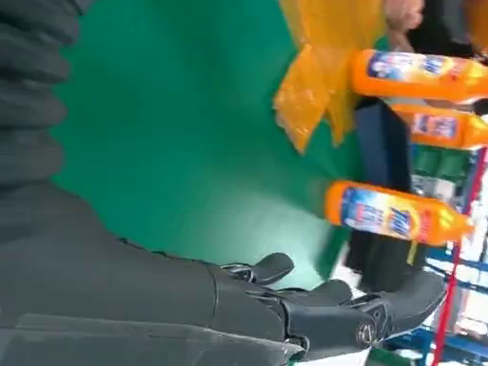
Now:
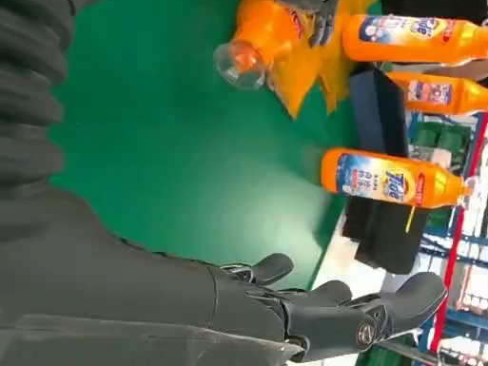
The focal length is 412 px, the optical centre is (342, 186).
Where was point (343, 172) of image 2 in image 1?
[348, 206]
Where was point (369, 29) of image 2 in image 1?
[377, 66]
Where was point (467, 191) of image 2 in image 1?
[472, 229]
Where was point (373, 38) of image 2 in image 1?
[381, 74]
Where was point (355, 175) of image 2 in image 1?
[359, 209]
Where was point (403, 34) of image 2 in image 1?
[412, 71]
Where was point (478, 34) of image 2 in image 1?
[486, 74]
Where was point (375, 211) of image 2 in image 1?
[377, 242]
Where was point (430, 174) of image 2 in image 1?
[435, 211]
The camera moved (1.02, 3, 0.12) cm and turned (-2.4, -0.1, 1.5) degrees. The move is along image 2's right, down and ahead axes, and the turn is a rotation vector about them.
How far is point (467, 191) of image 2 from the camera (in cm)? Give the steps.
Match in image 1: (472, 229)
Lens distortion: small
Without the rotation = (472, 229) rotated by (2.4, 0.1, -1.5) degrees = (473, 208)
Shift in y = 208 − 191 = 17 px
Pixels from centre = 208 − 186 = 22 px
Depth = (focal length × move down − pixels from centre × move ahead) / shift = (412 × 3 − 22 × 0.12) / 17 = (1236 − 2.64) / 17 = 1233.36 / 17 = 72.6 cm
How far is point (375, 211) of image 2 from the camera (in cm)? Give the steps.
Match in image 1: (377, 242)
Lens distortion: small
Without the rotation = (377, 242) rotated by (2.4, 0.1, -1.5) degrees = (379, 224)
Shift in y = 224 − 211 = 13 px
Pixels from centre = 224 − 186 = 38 px
Depth = (focal length × move down − pixels from centre × move ahead) / shift = (412 × 3 − 38 × 0.12) / 13 = (1236 − 4.56) / 13 = 1231.44 / 13 = 94.7 cm
